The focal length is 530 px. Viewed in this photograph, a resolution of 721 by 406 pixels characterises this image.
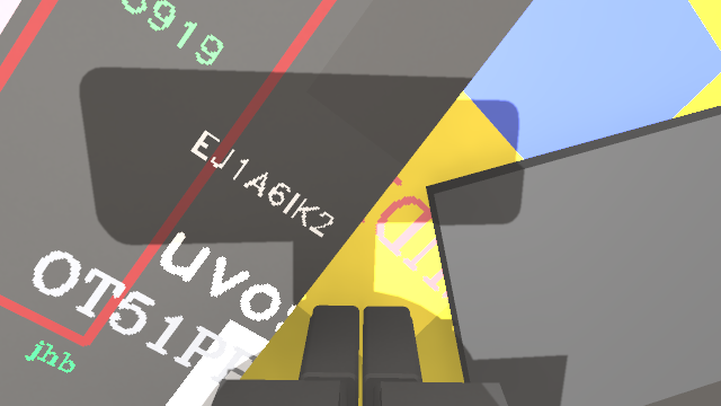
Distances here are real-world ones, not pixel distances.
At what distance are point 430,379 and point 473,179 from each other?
0.160 ft

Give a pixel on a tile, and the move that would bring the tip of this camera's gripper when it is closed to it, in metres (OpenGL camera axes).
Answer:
(589, 267), offset (0.049, 0.018, -0.003)

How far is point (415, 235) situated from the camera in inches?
4.36

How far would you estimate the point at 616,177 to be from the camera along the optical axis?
10.8 cm

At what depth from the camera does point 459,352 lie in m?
0.12

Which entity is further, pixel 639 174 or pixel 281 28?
pixel 639 174

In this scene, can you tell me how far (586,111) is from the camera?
109 mm

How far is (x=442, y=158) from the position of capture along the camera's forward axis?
0.350 ft

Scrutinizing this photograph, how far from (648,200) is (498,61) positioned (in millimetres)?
44

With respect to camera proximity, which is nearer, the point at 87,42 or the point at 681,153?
the point at 87,42

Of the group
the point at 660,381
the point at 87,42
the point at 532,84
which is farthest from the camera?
the point at 660,381

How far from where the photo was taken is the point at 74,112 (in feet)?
0.23

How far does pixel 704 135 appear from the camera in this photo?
0.11m

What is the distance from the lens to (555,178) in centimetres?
10.6

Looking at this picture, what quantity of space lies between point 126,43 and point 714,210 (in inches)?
4.67

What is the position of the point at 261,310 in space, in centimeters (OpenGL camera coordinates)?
(-1.6, -1.7, -8.4)

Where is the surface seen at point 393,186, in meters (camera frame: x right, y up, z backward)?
(0.007, 0.003, -0.107)
